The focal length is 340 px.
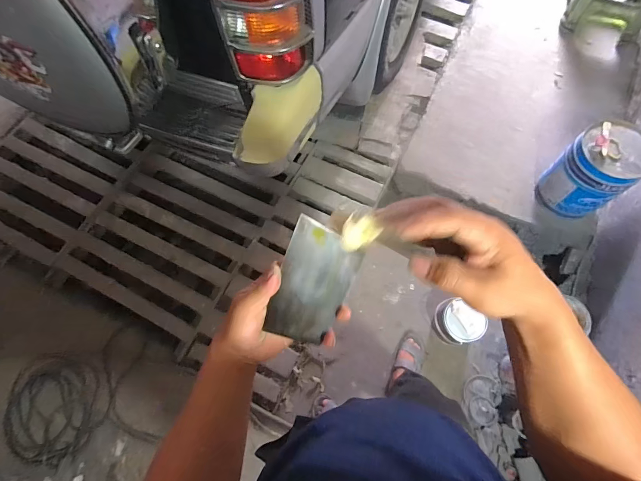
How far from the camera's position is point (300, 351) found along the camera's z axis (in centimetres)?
137.6

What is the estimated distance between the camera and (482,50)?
80.93 inches

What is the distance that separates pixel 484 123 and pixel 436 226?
1999mm

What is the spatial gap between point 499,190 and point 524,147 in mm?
361

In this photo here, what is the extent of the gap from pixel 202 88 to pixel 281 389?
1.101m

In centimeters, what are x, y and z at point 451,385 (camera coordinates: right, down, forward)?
(53.8, 59.3, 134.7)

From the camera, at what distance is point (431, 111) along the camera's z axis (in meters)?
1.909

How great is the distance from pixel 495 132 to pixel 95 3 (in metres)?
1.833

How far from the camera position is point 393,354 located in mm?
1321

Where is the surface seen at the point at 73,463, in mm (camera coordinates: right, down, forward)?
(-930, 846, 1286)

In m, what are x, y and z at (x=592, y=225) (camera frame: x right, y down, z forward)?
(1.321, -0.072, 1.602)

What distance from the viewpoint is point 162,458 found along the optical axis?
350mm

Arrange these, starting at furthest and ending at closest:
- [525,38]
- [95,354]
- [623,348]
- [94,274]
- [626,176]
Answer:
[525,38], [94,274], [95,354], [626,176], [623,348]

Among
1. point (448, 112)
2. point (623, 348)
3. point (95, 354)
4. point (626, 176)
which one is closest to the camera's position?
point (623, 348)

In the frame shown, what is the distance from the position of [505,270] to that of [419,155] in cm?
162.4

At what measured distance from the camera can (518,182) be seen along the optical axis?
161.7 centimetres

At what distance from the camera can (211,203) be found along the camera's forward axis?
1.934 meters

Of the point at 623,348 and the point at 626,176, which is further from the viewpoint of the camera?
the point at 626,176

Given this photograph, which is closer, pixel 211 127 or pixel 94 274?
pixel 211 127

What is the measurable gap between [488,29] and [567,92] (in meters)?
0.615

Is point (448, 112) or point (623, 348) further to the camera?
point (448, 112)

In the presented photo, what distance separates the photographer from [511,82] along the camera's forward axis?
204.4cm

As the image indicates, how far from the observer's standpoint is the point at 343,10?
3.812 ft
